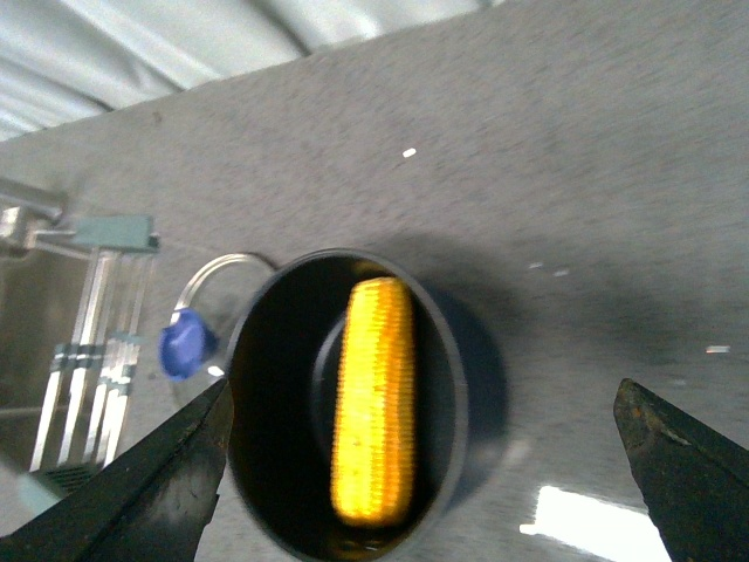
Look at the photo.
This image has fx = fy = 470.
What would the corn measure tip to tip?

5.6 inches.

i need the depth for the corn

10.6 inches.

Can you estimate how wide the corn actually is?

1.8 inches.

